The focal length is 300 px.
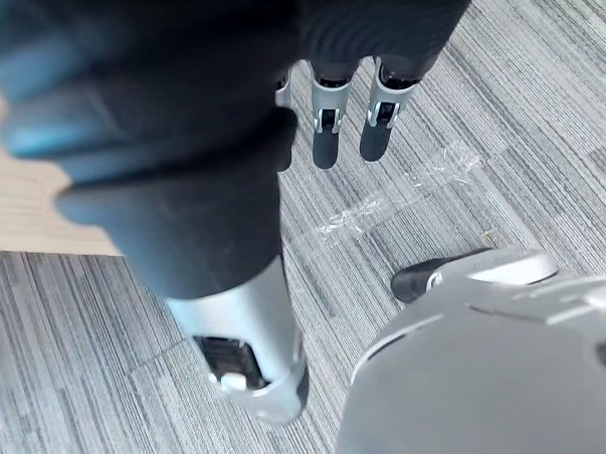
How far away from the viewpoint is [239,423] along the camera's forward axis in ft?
2.02

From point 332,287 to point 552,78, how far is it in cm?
51.8

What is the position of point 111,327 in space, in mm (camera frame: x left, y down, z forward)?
(481, 254, 739)

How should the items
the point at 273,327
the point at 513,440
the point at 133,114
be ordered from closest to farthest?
the point at 133,114
the point at 273,327
the point at 513,440

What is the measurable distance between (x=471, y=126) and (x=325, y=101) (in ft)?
1.65

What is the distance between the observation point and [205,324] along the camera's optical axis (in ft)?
0.22

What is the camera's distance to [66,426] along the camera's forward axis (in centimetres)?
74.7

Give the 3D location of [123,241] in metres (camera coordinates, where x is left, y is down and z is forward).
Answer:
(0.035, 0.003, 0.059)

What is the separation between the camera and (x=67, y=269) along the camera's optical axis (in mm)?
804

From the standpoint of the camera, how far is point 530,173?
519 mm

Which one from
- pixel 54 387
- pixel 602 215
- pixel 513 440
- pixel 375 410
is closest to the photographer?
pixel 513 440

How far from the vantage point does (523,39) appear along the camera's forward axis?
0.55 meters

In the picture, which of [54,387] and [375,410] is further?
[54,387]

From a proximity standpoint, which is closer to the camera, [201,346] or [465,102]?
[201,346]

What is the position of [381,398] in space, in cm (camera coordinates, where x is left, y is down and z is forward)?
(-3.7, 8.1, 14.4)

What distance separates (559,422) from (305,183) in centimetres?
56.6

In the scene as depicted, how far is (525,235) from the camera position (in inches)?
20.11

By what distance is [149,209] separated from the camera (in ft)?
0.17

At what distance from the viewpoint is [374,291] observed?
1.865 ft

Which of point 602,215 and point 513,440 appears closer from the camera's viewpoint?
point 513,440

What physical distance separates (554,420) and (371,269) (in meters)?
0.48

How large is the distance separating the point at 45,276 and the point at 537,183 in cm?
116.9

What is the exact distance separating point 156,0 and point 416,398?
151 mm
